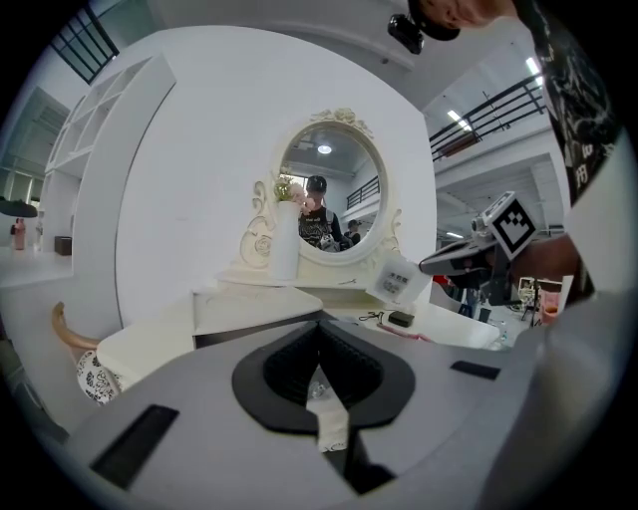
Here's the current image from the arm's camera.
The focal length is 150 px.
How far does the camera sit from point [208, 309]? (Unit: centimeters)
approximately 20.8 centimeters
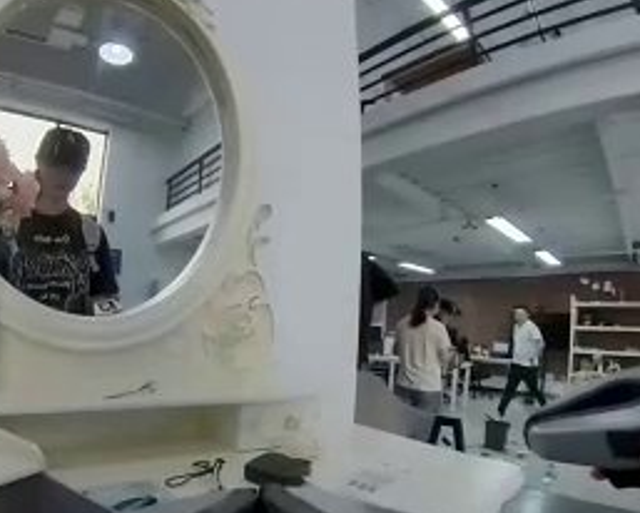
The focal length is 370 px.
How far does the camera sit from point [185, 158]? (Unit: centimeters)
approximately 63.6 centimeters
